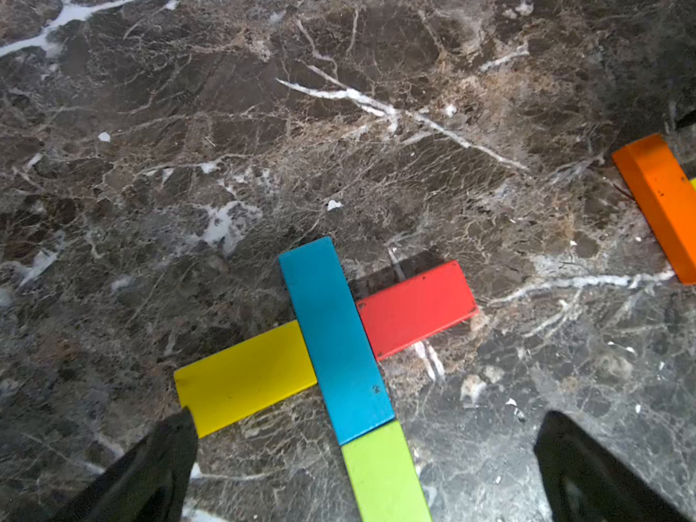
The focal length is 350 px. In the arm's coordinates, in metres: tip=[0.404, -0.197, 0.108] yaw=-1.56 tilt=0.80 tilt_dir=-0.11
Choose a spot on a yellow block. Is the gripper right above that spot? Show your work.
Yellow block: pixel (245, 378)
Spot straight below the gripper: (340, 395)
Error right in the image: about -0.045 m
Error up in the image: about 0.008 m
Image right, in the arm's axes = (cos(yaw), sin(yaw)) = (cos(-1.56), sin(-1.56)) = (0.011, -1.000)
Image up, in the arm's axes = (-sin(yaw), cos(yaw)) = (1.000, 0.011)
Move = error right * image right + error up * image up = -0.045 * (0.011, -1.000) + 0.008 * (1.000, 0.011) = (0.008, 0.045) m
New position = tip + move = (0.404, -0.197) + (0.008, 0.045) = (0.412, -0.152) m
Length of the move = sqrt(0.008^2 + 0.045^2) = 0.046 m
Lined up (within 0.02 m)? 0.046 >= 0.02, so no
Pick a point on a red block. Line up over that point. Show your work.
Red block: pixel (428, 302)
Spot straight below the gripper: (340, 395)
Error right in the image: about 0.045 m
Error up in the image: about 0.043 m
Image right, in the arm's axes = (cos(yaw), sin(yaw)) = (cos(-1.56), sin(-1.56)) = (0.011, -1.000)
Image up, in the arm's axes = (-sin(yaw), cos(yaw)) = (1.000, 0.011)
Move = error right * image right + error up * image up = 0.045 * (0.011, -1.000) + 0.043 * (1.000, 0.011) = (0.043, -0.045) m
New position = tip + move = (0.404, -0.197) + (0.043, -0.045) = (0.447, -0.242) m
Length of the move = sqrt(0.043^2 + (-0.045)^2) = 0.062 m
Already lined up (within 0.02 m)? 0.062 >= 0.02, so no
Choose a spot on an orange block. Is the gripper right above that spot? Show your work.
Orange block: pixel (671, 205)
Spot straight below the gripper: (340, 395)
Error right in the image: about 0.204 m
Error up in the image: about 0.100 m
Image right, in the arm's axes = (cos(yaw), sin(yaw)) = (cos(-1.56), sin(-1.56)) = (0.011, -1.000)
Image up, in the arm's axes = (-sin(yaw), cos(yaw)) = (1.000, 0.011)
Move = error right * image right + error up * image up = 0.204 * (0.011, -1.000) + 0.100 * (1.000, 0.011) = (0.102, -0.203) m
New position = tip + move = (0.404, -0.197) + (0.102, -0.203) = (0.506, -0.400) m
Length of the move = sqrt(0.102^2 + (-0.203)^2) = 0.227 m
Lined up (within 0.02 m)? 0.227 >= 0.02, so no
